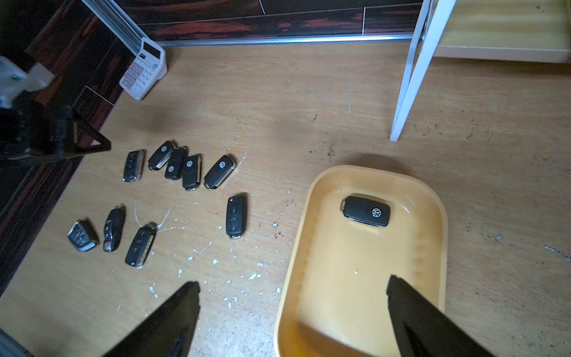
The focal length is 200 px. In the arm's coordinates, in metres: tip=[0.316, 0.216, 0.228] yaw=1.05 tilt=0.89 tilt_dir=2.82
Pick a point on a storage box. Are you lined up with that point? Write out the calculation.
Storage box: at (355, 262)
Where the gripper would land if lowered vertically: (324, 276)
Gap right in the image ≈ 0.045 m
Gap up in the image ≈ 0.018 m
Image right, in the arm's axes = (cos(yaw), sin(yaw)) = (cos(1.05), sin(1.05)) = (0.498, 0.867)
Image up, in the arm's axes = (-sin(yaw), cos(yaw)) = (-0.867, 0.498)
Move = gap right * image right + gap up * image up = 0.045 * (0.498, 0.867) + 0.018 * (-0.867, 0.498) = (0.007, 0.048) m
New position = tip + move = (0.316, 0.216) + (0.007, 0.048) = (0.323, 0.264) m
Length of the move = sqrt(0.007^2 + 0.048^2) = 0.049 m
Lined up (within 0.02 m)? 0.049 >= 0.02, so no
